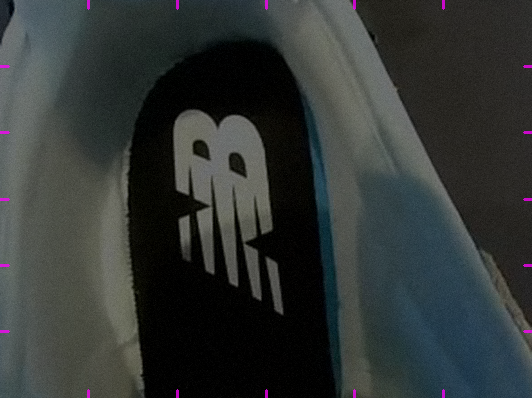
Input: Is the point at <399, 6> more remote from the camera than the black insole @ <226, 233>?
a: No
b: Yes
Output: b
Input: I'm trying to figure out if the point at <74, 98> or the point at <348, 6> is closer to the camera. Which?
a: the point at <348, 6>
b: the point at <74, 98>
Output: a
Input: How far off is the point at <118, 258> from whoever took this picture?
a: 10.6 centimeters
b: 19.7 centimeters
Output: a
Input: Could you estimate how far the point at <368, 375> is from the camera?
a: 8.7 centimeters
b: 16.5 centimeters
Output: a
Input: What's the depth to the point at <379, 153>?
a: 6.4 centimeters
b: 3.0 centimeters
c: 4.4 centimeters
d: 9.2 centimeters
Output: a
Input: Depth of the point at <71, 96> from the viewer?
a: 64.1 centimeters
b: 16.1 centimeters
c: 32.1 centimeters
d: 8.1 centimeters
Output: d
